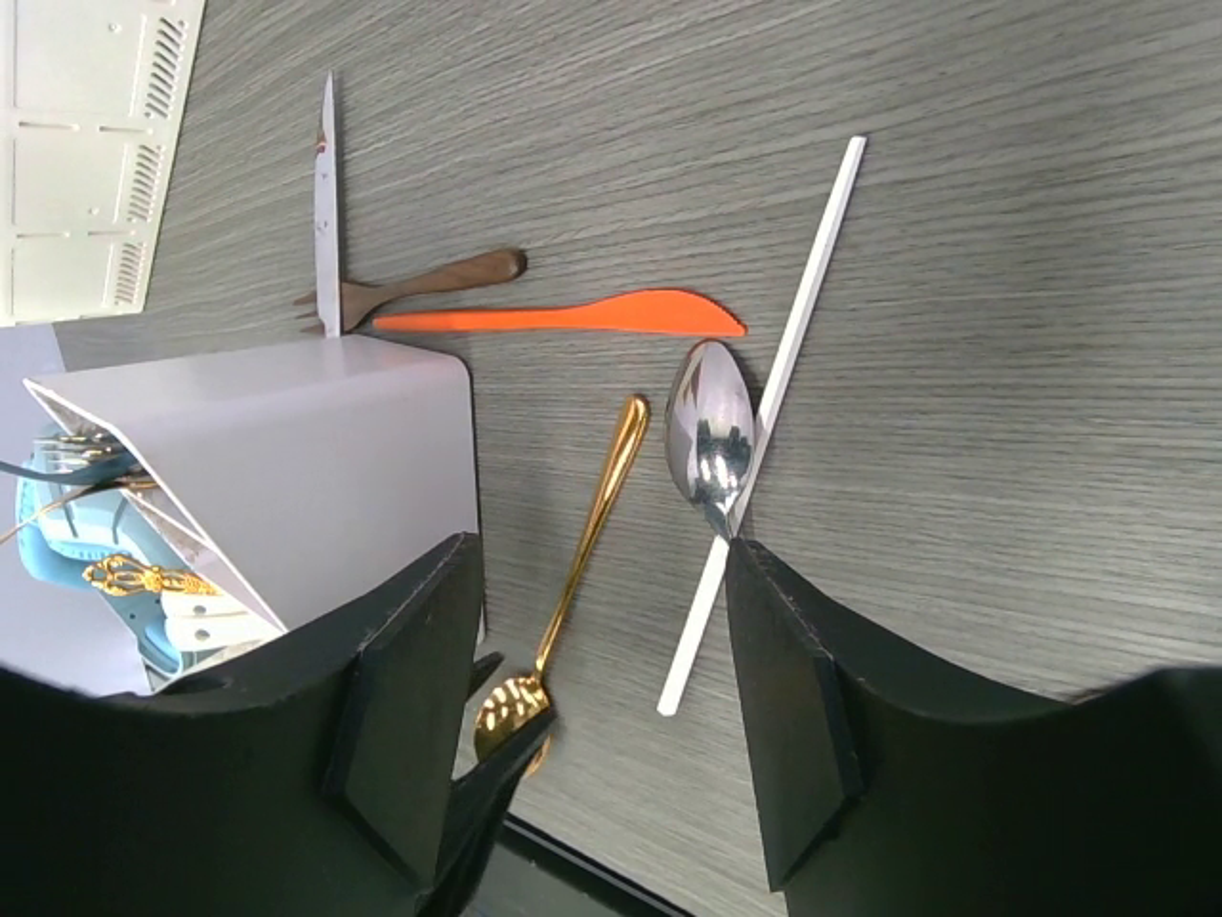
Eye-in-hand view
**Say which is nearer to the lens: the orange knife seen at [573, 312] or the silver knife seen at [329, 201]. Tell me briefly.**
The closer one is the orange knife.

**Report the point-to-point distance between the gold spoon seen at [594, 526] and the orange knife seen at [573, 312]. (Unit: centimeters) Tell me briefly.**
That's roughly 8.2 cm.

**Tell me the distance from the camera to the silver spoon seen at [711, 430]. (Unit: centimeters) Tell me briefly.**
Maybe 23.4 cm.

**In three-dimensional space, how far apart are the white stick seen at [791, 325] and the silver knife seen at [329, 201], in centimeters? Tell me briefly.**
Close to 23.7 cm.

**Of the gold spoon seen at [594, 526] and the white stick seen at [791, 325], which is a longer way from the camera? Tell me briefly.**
The gold spoon, it's more distant.

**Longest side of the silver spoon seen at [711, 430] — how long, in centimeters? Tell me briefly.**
around 5.6 cm

